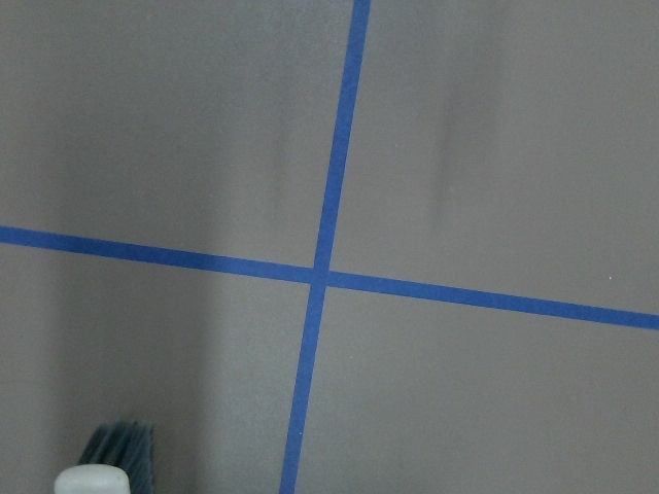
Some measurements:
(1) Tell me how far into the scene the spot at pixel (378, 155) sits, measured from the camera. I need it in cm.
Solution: Roughly 29.2 centimeters.
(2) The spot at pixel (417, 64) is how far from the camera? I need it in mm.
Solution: Roughly 287 millimeters.
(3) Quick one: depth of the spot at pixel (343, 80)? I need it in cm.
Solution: Roughly 28.6 centimeters.
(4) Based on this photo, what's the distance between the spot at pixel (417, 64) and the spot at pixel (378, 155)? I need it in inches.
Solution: Roughly 2.3 inches.
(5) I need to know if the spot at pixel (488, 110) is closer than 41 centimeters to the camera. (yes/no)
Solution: Yes.
